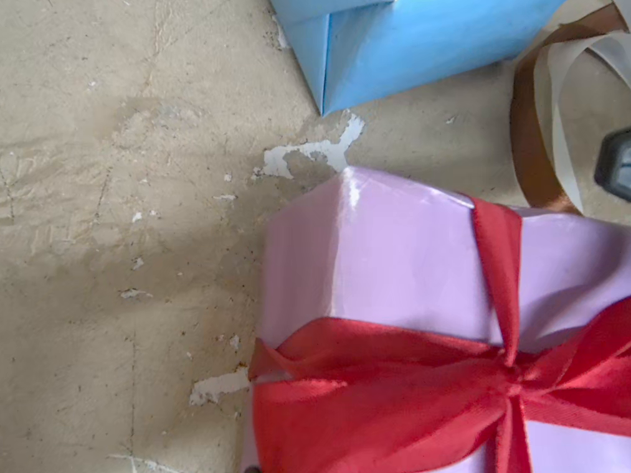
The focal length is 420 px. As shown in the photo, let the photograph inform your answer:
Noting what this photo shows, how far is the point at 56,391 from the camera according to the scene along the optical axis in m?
0.155

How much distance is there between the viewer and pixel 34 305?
15.9cm

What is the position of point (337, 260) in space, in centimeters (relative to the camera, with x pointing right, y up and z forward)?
(0.6, -0.7, 12.5)

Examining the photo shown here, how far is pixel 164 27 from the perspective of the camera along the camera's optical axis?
0.208 meters

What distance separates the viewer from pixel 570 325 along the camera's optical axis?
5.74 inches

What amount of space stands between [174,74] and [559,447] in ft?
0.683

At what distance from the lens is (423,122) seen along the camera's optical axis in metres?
0.250

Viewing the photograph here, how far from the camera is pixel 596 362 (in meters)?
0.132

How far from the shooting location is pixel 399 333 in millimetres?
124

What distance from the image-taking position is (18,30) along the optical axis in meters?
0.182

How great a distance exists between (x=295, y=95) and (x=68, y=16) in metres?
0.115

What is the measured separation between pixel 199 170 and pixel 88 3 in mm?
93

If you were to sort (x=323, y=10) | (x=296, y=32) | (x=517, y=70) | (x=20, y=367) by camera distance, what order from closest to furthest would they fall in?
(x=20, y=367), (x=323, y=10), (x=296, y=32), (x=517, y=70)

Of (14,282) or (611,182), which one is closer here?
(611,182)

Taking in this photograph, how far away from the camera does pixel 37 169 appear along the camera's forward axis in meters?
0.172

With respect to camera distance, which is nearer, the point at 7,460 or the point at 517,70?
the point at 7,460

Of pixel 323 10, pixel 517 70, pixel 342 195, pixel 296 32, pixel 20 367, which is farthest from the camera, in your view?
pixel 517 70

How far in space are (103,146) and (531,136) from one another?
23.1 cm

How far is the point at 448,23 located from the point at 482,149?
0.091m

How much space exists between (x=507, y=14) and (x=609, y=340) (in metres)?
0.142

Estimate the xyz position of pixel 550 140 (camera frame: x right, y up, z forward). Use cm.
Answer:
(13.4, 5.1, 26.4)

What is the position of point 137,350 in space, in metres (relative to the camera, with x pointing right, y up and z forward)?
(-0.076, -0.046, 0.169)

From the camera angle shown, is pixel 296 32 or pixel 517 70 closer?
pixel 296 32
